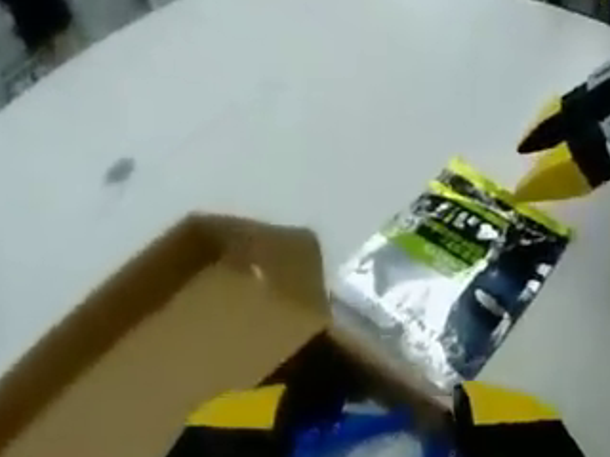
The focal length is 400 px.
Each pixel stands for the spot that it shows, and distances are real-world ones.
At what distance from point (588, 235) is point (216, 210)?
1.014 feet

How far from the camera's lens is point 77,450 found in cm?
20.7

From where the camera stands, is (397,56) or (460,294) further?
(397,56)

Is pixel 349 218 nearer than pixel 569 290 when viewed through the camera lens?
No

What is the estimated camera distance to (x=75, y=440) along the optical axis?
212mm

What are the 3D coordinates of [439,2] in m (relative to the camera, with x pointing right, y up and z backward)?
(0.212, 0.378, -0.569)

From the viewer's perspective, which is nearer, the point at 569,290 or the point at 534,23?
the point at 569,290

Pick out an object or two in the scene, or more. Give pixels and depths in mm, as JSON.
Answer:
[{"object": "open box", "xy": [113, 404], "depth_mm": 228}]

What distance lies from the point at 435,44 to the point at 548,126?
12.17 inches

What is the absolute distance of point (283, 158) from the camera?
375 mm

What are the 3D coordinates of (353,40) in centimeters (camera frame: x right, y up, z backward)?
(6.0, 25.9, -51.3)

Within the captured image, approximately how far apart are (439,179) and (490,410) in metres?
0.248

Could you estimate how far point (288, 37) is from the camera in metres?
0.556

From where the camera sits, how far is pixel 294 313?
184 mm

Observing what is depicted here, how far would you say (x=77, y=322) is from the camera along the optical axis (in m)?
0.248

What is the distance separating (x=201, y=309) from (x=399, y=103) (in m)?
0.282

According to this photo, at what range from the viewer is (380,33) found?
51.6 cm

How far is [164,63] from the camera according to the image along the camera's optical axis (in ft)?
1.930
